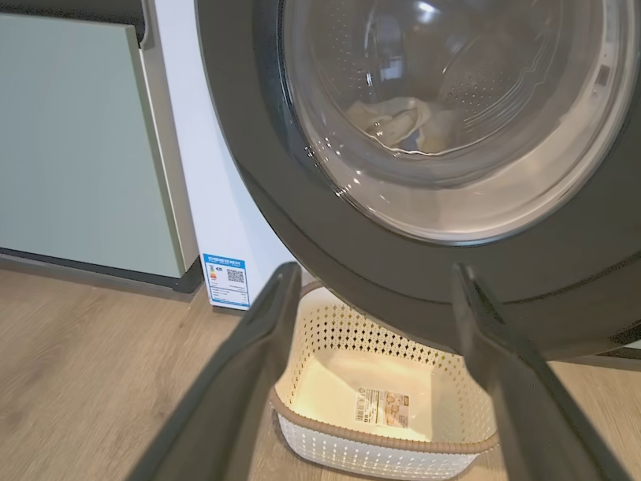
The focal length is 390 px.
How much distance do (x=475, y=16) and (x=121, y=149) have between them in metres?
0.46

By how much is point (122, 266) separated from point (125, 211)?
129 millimetres

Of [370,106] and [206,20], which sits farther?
[370,106]

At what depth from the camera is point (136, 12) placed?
41.9cm

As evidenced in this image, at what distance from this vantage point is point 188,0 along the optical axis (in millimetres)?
395

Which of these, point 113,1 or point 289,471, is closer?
point 113,1

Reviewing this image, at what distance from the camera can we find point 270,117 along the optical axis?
16.69 inches

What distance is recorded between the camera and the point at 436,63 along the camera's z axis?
0.39 meters

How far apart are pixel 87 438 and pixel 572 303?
0.63 m

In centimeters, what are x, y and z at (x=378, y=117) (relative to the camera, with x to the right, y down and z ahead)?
(6.7, -14.3, 44.0)

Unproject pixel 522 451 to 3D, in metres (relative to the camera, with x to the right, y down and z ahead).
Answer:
(0.032, 0.034, 0.059)

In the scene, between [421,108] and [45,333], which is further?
[45,333]

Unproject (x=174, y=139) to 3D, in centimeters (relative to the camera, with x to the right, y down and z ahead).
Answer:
(-18.7, -13.2, 52.5)

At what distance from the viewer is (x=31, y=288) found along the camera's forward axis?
0.80 meters

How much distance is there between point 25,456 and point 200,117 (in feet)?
1.65

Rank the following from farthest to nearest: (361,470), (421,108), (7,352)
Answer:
(7,352), (361,470), (421,108)

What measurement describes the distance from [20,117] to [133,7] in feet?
0.78

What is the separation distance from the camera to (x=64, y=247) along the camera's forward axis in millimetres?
690

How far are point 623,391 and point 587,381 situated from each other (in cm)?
6.1

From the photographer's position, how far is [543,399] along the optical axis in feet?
0.20

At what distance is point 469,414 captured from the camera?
1.702ft

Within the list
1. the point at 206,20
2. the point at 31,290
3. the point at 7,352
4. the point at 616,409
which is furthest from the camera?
the point at 31,290

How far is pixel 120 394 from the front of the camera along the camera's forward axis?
62.5cm
